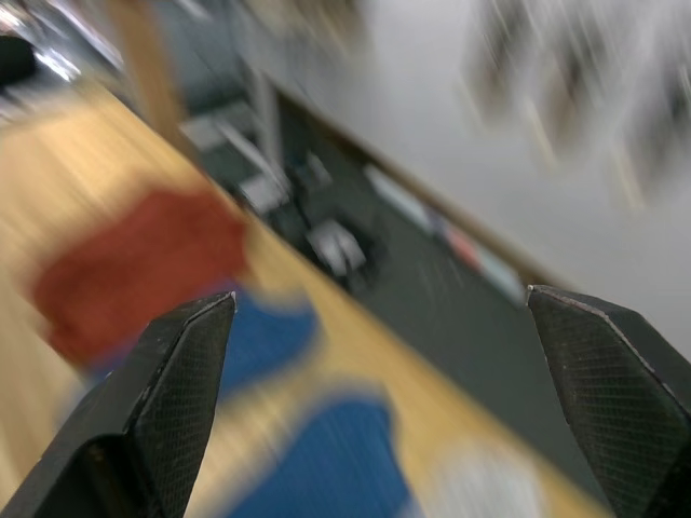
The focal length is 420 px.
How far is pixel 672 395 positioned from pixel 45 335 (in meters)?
0.398

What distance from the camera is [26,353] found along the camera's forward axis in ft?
1.062

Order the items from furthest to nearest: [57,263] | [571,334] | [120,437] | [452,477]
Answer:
[57,263] > [452,477] > [571,334] > [120,437]

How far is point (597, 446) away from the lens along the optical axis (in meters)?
0.078

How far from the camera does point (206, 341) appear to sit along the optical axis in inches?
3.43

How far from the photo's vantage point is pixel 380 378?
0.322 metres

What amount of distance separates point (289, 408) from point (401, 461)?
0.085 m

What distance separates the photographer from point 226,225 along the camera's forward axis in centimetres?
41.7

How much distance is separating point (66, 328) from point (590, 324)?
36.6cm

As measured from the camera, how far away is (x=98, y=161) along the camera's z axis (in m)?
0.501

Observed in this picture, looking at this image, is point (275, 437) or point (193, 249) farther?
point (193, 249)

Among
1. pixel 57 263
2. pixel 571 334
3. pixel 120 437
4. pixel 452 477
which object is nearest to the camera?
pixel 120 437

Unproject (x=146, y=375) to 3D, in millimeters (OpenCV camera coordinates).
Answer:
(-31, 19, 66)

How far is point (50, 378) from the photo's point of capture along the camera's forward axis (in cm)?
31.1

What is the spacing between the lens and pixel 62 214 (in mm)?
436

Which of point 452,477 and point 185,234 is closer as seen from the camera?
point 452,477

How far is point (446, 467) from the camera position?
0.912 feet

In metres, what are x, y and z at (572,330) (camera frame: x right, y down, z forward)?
(0.047, 0.015, 0.087)

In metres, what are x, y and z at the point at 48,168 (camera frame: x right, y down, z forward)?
(-0.346, -0.103, 0.486)

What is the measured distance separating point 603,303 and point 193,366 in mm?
80

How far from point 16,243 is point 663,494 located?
0.502m
